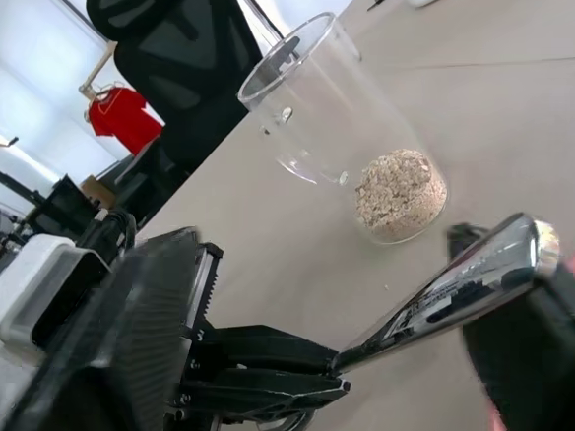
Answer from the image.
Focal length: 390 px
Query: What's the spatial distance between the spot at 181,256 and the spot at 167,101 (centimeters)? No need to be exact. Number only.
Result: 118
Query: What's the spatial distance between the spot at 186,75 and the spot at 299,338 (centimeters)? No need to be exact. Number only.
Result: 110
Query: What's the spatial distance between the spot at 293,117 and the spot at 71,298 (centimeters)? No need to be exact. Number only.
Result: 12
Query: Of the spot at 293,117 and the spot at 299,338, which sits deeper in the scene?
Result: spot at 293,117
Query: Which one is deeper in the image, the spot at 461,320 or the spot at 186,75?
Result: spot at 186,75
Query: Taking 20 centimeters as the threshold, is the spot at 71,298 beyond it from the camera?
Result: No
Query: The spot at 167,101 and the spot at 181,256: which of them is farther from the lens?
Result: spot at 167,101
